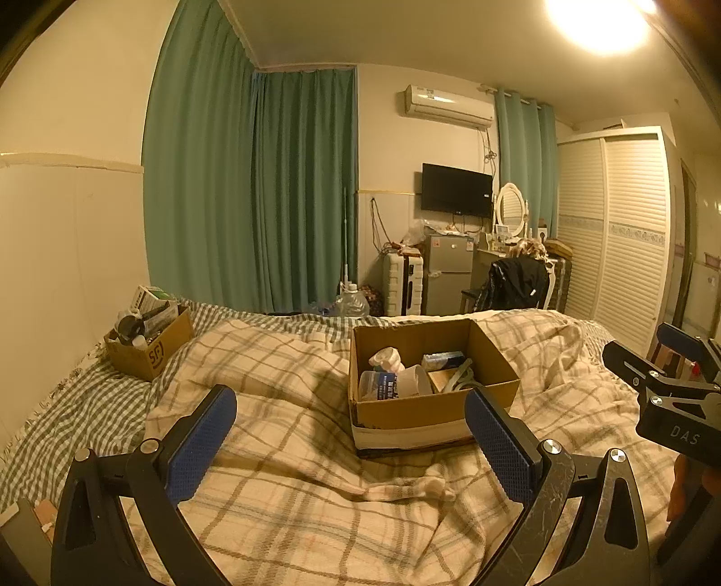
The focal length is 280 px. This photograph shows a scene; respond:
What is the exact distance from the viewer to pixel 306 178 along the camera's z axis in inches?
89.26

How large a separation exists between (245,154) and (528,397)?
2.43 meters

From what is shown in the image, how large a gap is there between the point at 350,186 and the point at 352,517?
244.5 cm

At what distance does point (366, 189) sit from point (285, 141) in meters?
0.86

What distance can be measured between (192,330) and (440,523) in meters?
0.68

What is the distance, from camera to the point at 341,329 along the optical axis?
63.8cm

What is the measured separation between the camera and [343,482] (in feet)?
0.82

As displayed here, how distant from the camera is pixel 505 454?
0.07 m

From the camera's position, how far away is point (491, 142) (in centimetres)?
216.8

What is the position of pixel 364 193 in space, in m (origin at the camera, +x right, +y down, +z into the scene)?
(0.127, -1.021, 2.310)

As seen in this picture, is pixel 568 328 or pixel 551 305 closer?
pixel 568 328

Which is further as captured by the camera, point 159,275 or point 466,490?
point 159,275

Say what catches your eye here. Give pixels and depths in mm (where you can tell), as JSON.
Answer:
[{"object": "bed stand green curtains", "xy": [253, 180], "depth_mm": 2159}, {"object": "plaid blanket", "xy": [289, 473], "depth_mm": 233}, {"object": "wall television", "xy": [456, 190], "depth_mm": 2252}, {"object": "white wardrobe", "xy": [618, 225]}, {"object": "open cardboard box", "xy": [428, 410], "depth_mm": 297}, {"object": "small fridge", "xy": [449, 275], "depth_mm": 2146}]

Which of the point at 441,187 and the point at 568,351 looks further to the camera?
the point at 441,187

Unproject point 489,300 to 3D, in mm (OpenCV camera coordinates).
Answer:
(836, -48, 1514)

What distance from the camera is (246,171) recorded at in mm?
2015

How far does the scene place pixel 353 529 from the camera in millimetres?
182

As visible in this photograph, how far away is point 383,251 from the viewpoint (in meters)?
2.33
